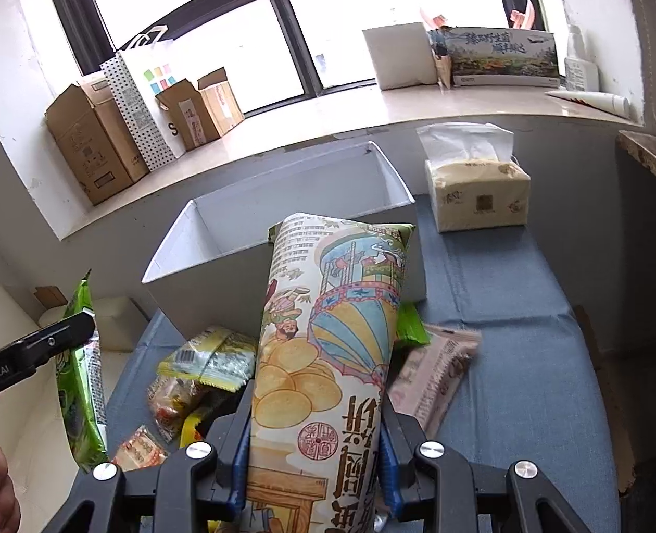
In three-dimensional space, how far apart are the spot at (496, 185) and the spot at (578, 222)? Give it in inches.
Answer:
That's roughly 11.9 in.
What's the depth to the spot at (578, 222)? Give it in inches.
Answer:
19.0 in.
Tell me: the spot at (488, 261) or the spot at (350, 452), which is nearer the camera?
Answer:
Going with the spot at (350, 452).
What distance separates the spot at (252, 485) from the camera? Give it in inches.
Answer:
2.7 in from the camera.
What's the depth to the spot at (547, 337)? Give it in inches.
Answer:
Depth: 9.9 in.
